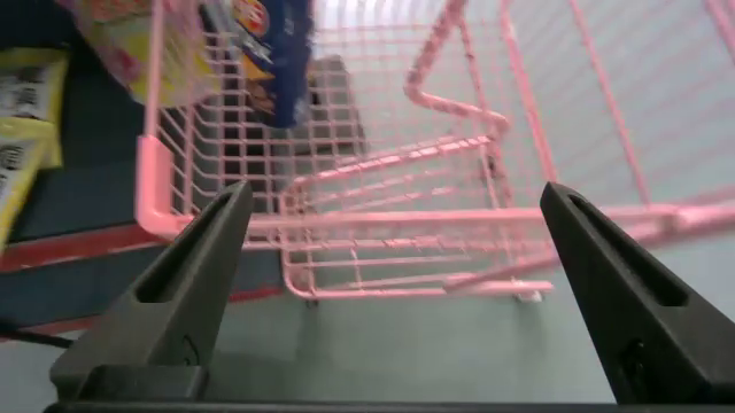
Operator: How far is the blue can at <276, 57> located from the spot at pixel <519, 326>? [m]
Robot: 0.927
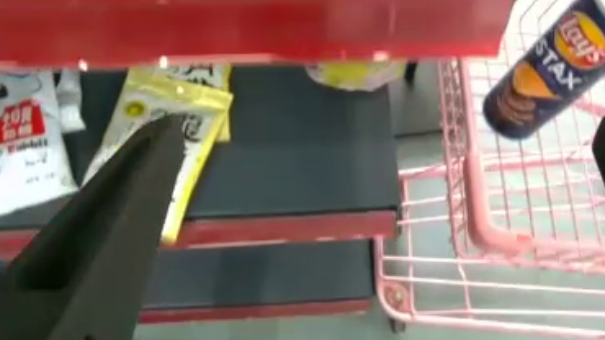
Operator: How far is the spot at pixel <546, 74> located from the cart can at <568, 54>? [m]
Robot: 0.035
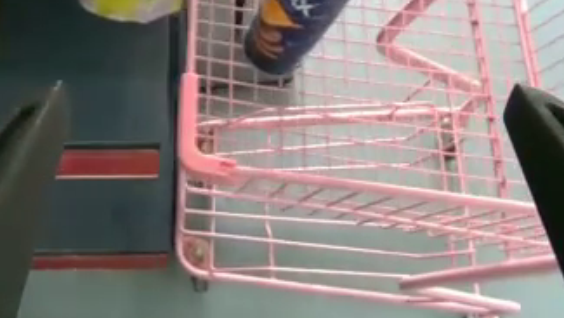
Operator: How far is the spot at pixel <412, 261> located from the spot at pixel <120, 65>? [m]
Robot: 0.772
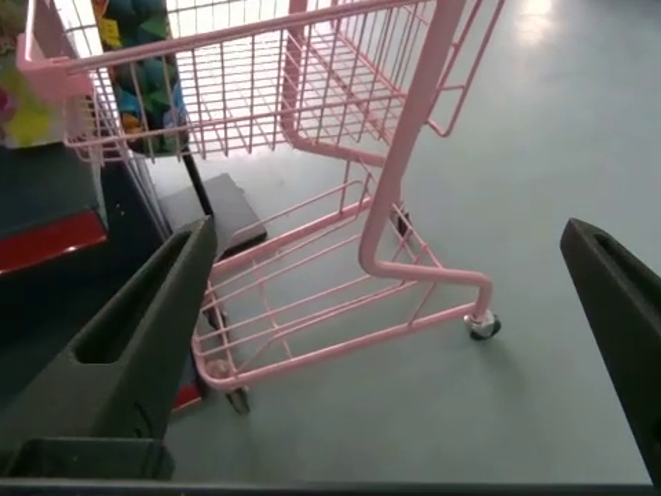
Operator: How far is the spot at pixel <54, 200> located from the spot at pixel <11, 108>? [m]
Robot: 0.160
